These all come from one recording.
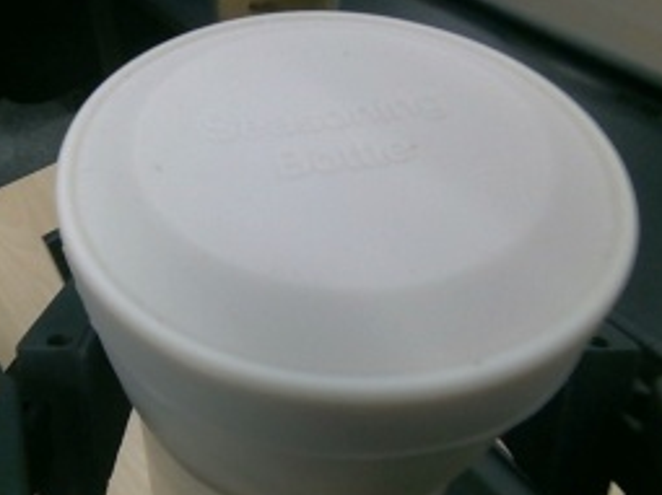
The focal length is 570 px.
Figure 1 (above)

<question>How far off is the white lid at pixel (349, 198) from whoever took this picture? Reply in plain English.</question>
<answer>The camera is 6.3 cm from the white lid at pixel (349, 198).</answer>
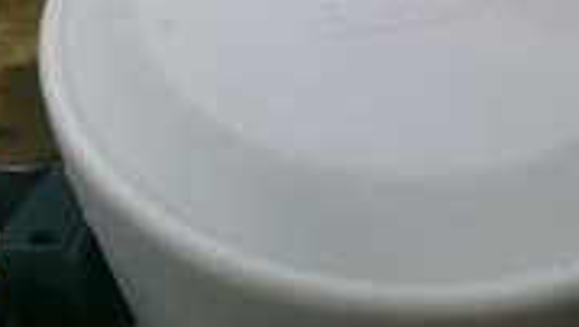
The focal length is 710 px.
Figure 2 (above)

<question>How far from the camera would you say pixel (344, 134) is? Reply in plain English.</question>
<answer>5.7 cm.</answer>
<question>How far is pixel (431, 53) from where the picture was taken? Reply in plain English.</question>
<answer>6.2 cm.</answer>
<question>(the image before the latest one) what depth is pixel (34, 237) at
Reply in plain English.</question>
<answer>I'd estimate 54.0 cm.</answer>
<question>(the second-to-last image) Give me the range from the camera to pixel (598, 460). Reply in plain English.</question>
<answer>Close to 8.3 cm.</answer>
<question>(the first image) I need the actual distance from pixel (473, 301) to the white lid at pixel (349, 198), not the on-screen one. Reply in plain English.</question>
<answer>I'd say 1.7 cm.</answer>
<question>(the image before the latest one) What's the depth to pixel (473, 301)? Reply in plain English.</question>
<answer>Roughly 5.7 cm.</answer>
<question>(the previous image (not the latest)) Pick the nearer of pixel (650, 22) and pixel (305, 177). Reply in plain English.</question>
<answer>Pixel (305, 177) is closer.</answer>
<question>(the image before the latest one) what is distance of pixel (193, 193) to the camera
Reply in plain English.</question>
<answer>Somewhere near 6.1 cm.</answer>
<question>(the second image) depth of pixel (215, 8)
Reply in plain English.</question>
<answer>The depth is 6.5 cm.</answer>
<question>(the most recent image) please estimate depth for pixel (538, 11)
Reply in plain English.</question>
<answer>Roughly 6.6 cm from the viewpoint.</answer>
